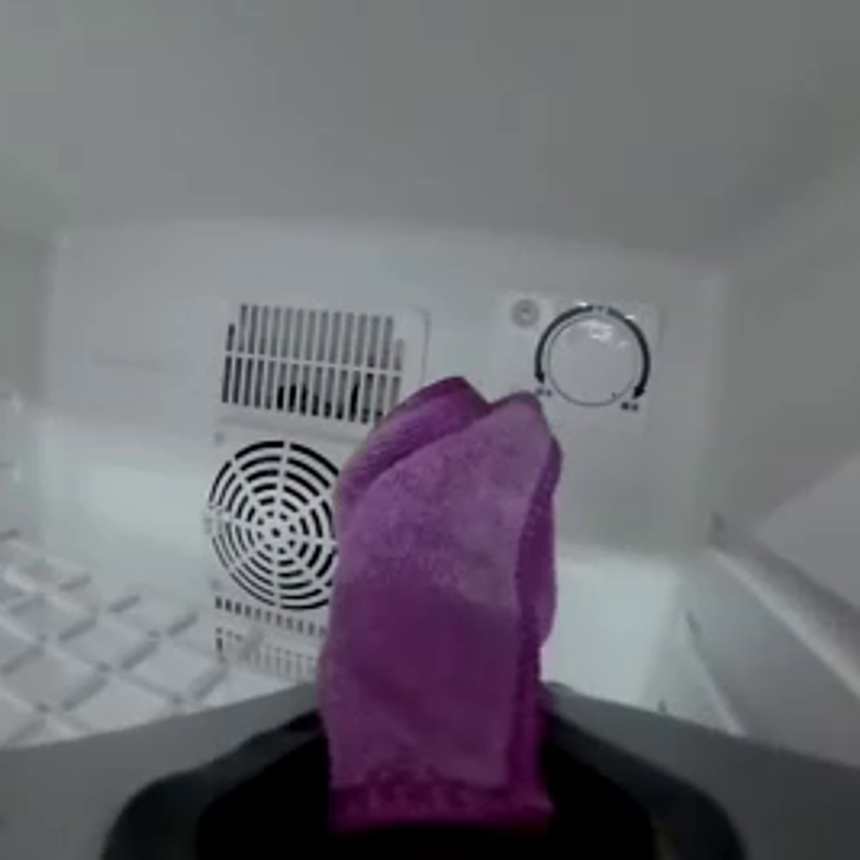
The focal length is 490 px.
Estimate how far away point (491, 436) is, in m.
0.107
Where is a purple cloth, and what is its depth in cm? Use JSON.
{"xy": [442, 584], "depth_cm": 9.1}
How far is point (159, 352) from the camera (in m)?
0.211
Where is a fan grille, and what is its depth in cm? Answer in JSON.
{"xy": [272, 497], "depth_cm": 19.9}
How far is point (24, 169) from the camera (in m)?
0.135
